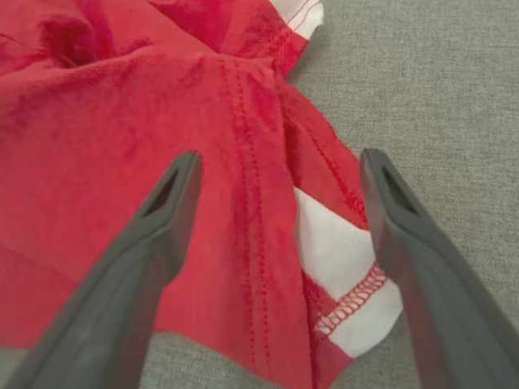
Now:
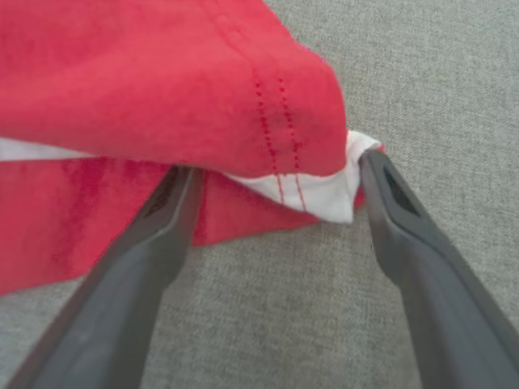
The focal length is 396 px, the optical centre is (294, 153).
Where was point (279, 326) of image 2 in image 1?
[474, 173]
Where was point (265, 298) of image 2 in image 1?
[459, 158]
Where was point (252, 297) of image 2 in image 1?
[449, 158]
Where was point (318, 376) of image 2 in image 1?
[512, 199]
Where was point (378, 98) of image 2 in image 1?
[513, 16]
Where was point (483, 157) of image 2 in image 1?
out of view
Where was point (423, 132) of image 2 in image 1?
out of view
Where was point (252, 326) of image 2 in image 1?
[454, 175]
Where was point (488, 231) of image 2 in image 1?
out of view
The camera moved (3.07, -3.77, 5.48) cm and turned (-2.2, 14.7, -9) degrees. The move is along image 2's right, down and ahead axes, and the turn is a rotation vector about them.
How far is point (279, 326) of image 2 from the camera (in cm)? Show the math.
In image 1: (474, 173)
Lens distortion: small
Without the rotation = (474, 173) rotated by (2.2, -14.7, 9) degrees = (358, 175)
Parallax in y = 175 − 326 = -151 px
Pixels from centre = 175 − 153 = 22 px
Depth = (focal length × move down − pixels from centre × move ahead) ÷ parallax = (396 × (-3.77) − 22 × 5.48) ÷ (-151) = (-1492.92 − 120.56) ÷ (-151) = -1613.48 ÷ (-151) = 10.7 cm
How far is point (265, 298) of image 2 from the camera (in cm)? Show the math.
In image 1: (459, 158)
Lens distortion: small
Without the rotation = (459, 158) rotated by (2.2, -14.7, 9) degrees = (348, 159)
Parallax in y = 159 − 298 = -139 px
Pixels from centre = 159 − 153 = 6 px
Depth = (focal length × move down − pixels from centre × move ahead) ÷ parallax = (396 × (-3.77) − 6 × 5.48) ÷ (-139) = (-1492.92 − 32.88) ÷ (-139) = -1525.8 ÷ (-139) = 11.0 cm
